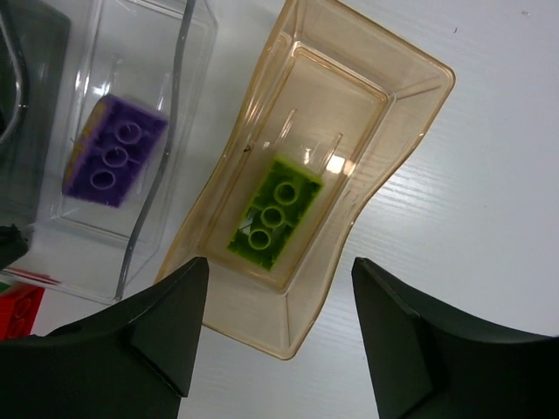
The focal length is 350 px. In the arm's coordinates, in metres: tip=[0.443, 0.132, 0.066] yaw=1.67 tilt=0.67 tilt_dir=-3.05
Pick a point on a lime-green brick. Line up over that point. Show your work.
Lime-green brick: at (275, 218)
Going straight down, the gripper lands at: (280, 233)
Offset right in the image ≈ -0.002 m
Offset up in the image ≈ 0.009 m
Image right, in the arm's axes = (cos(yaw), sin(yaw)) = (cos(1.67), sin(1.67)) = (-0.099, 0.995)
Image up, in the arm's axes = (-sin(yaw), cos(yaw)) = (-0.995, -0.099)
Move = offset right × image right + offset up × image up = -0.002 × (-0.099, 0.995) + 0.009 × (-0.995, -0.099) = (-0.009, -0.003) m
Target = tip + move = (0.443, 0.132) + (-0.009, -0.003) = (0.434, 0.129) m
Length of the move = √((-0.009)² + (-0.003)²) = 0.009 m
Lined up already (within 0.02 m)? 0.009 < 0.02, so yes
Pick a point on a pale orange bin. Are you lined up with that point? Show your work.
Pale orange bin: at (410, 96)
Going straight down, the gripper lands at: (280, 233)
Offset right in the image ≈ 0.068 m
Offset up in the image ≈ 0.075 m
Image right, in the arm's axes = (cos(yaw), sin(yaw)) = (cos(1.67), sin(1.67)) = (-0.099, 0.995)
Image up, in the arm's axes = (-sin(yaw), cos(yaw)) = (-0.995, -0.099)
Move = offset right × image right + offset up × image up = 0.068 × (-0.099, 0.995) + 0.075 × (-0.995, -0.099) = (-0.081, 0.060) m
Target = tip + move = (0.443, 0.132) + (-0.081, 0.060) = (0.362, 0.192) m
Length of the move = √((-0.081)² + 0.060²) = 0.101 m
Lined up (within 0.02 m)? 0.101 ≥ 0.02, so no
